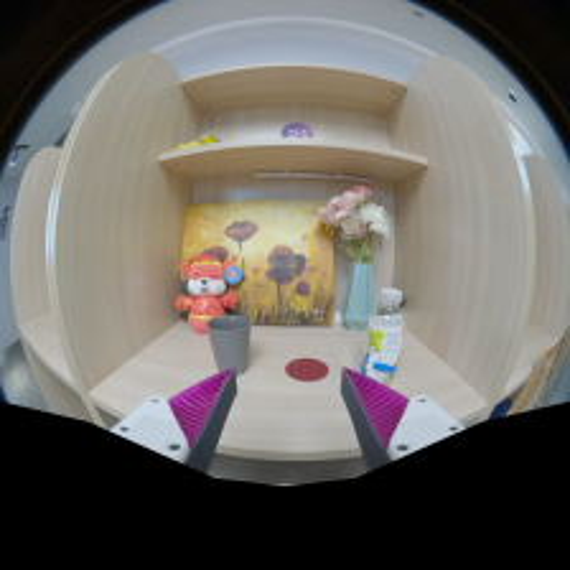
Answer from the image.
Q1. What depth does the camera see the grey cup at 232,342 at (centimetres)?
A1. 37.9 cm

Q2. I want to know how far the light wooden desk at 268,408 is from the camera. [centimetres]
A2. 31.3 cm

Q3. What is the depth value of the orange plush toy at 204,291 (centimetres)?
A3. 58.1 cm

Q4. Which is at a greater distance from the camera, the small dark red coaster at 306,370 or the spot at pixel 204,197?
A4. the spot at pixel 204,197

Q5. The spot at pixel 449,332 nearer to the lens than the spot at pixel 171,296? Write 1 for yes and 0 for no.
A5. 1

Q6. depth of the spot at pixel 385,332
[centimetres]
A6. 33.4 cm

Q7. distance from camera to the spot at pixel 438,332 (centimetres)?
A7. 44.8 cm

Q8. How far into the scene is the spot at pixel 365,220, counting from the camera (centimetres)?
A8. 53.8 cm

